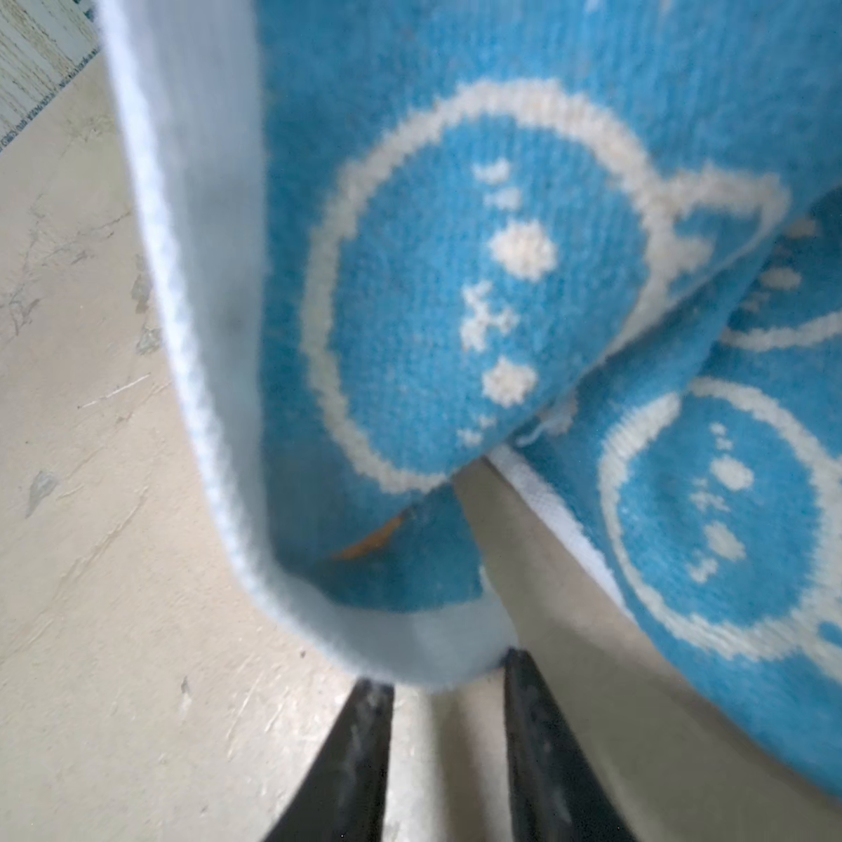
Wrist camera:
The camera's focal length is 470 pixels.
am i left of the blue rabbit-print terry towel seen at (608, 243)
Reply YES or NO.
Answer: YES
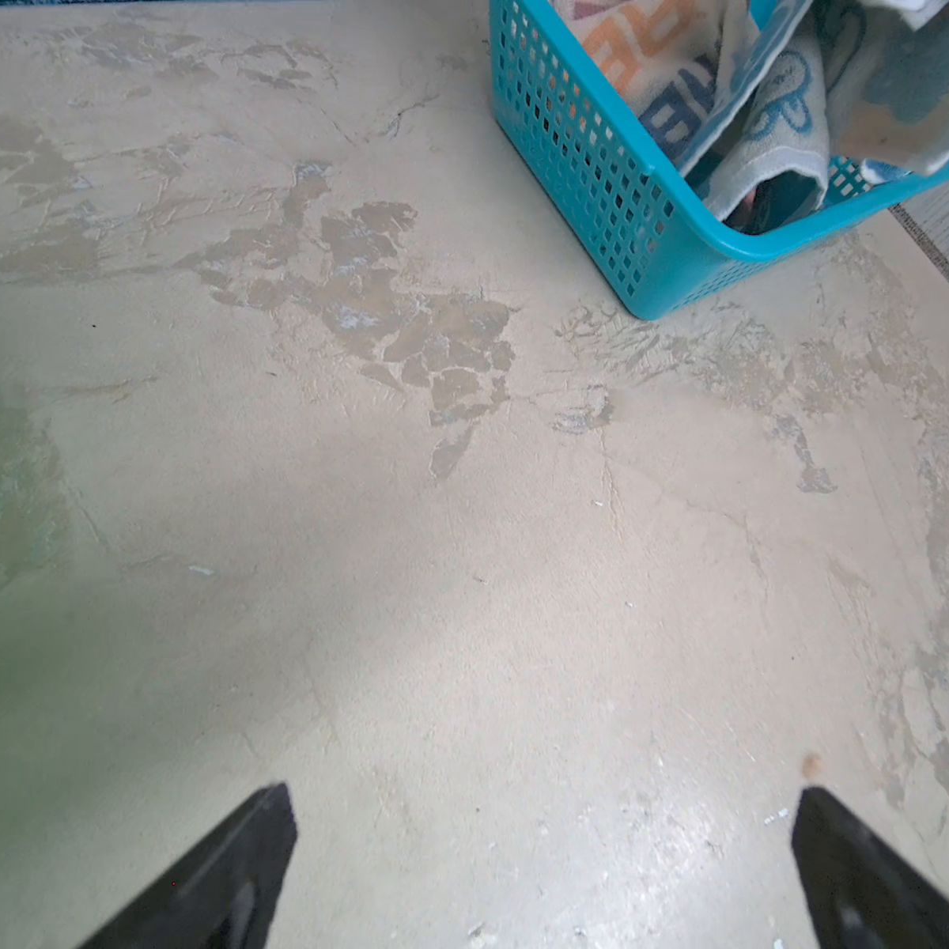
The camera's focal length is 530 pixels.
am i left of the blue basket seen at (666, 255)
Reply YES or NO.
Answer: YES
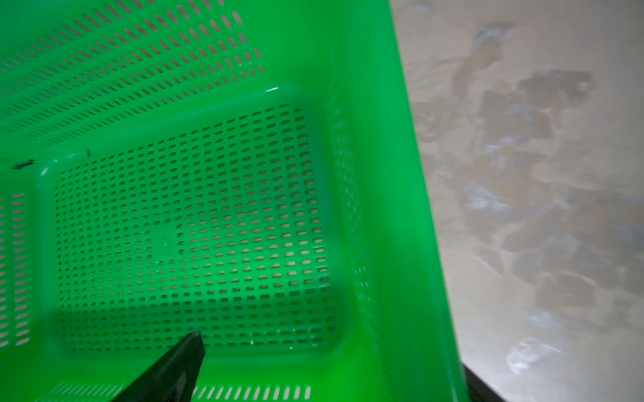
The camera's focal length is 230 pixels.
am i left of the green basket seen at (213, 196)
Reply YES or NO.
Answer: NO
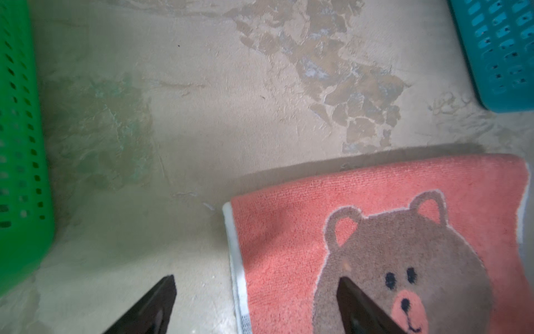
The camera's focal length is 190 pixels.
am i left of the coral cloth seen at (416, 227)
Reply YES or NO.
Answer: YES
